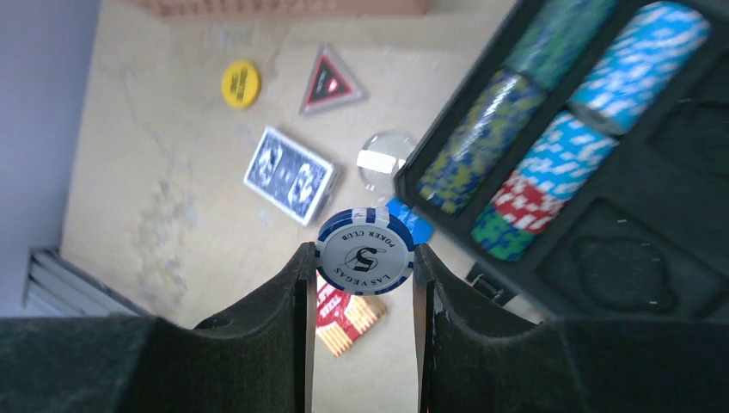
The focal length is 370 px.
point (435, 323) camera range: 8.9 cm
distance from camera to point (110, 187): 50.0 cm
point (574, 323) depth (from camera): 3.6 cm
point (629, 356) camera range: 3.3 cm
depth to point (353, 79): 35.5 cm
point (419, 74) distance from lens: 33.4 cm
